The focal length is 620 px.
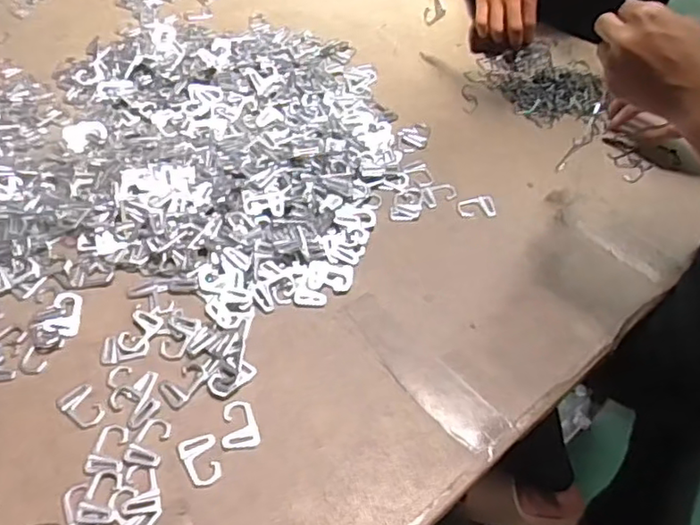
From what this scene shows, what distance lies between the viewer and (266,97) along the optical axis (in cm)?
78.9

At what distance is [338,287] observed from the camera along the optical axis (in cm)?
60.9

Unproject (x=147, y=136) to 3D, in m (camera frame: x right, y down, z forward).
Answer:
(-0.244, -0.153, 0.741)

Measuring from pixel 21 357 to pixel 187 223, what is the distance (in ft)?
0.650

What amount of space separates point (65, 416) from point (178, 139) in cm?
35.4

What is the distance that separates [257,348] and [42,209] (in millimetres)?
292

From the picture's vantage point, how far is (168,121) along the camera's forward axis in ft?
2.499

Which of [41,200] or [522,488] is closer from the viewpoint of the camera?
[41,200]

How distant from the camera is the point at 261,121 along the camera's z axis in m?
0.760

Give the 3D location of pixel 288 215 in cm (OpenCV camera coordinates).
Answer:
(-6.3, -4.9, 63.9)

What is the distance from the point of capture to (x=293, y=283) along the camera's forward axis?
0.604 metres

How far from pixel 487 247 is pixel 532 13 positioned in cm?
36.9

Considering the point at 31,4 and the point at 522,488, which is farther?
the point at 522,488

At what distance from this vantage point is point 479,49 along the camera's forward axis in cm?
86.4

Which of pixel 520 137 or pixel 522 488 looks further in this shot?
pixel 522 488

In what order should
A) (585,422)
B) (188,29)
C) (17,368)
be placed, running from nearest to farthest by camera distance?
(17,368)
(188,29)
(585,422)

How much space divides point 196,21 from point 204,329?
1.809 feet

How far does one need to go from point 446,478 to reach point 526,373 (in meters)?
0.125

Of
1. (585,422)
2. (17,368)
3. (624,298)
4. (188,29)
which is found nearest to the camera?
(17,368)

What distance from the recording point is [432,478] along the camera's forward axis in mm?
495

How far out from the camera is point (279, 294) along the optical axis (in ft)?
1.963

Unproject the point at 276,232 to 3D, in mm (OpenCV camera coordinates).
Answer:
(-74, -30, 620)

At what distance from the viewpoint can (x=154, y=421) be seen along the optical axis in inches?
20.41
